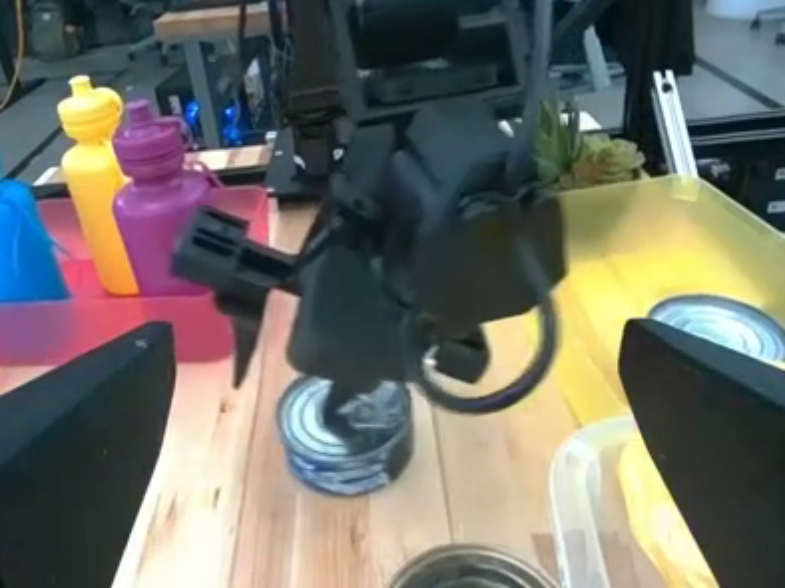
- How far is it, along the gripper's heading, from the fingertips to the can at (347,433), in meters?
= 0.233
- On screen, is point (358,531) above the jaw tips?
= no
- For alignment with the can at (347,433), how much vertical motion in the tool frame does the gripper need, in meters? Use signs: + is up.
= -0.193
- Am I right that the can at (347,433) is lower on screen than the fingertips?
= yes
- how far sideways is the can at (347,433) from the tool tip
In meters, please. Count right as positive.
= -0.013
